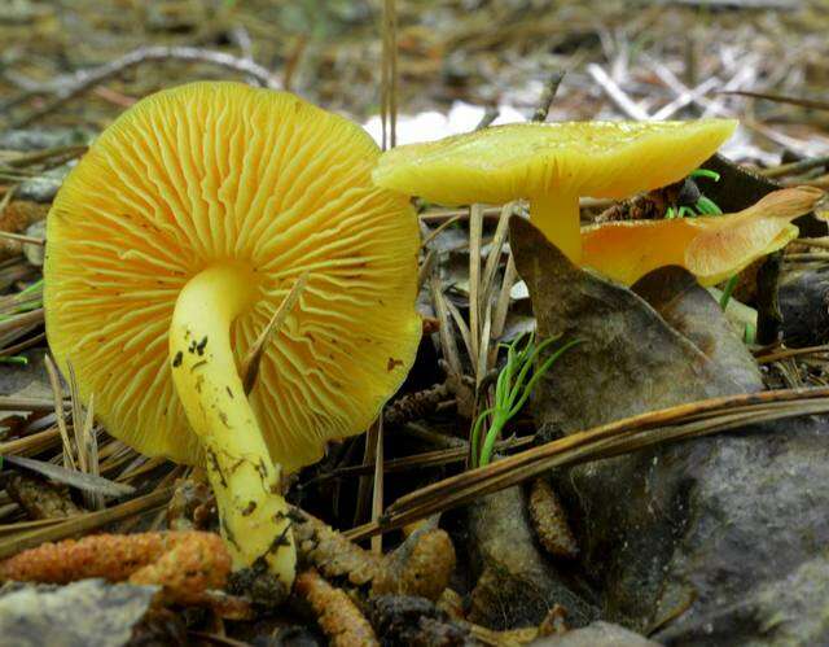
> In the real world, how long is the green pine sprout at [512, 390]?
2.1 centimeters
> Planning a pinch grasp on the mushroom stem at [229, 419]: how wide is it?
0.8 centimeters
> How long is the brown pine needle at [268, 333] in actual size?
1.8 centimeters
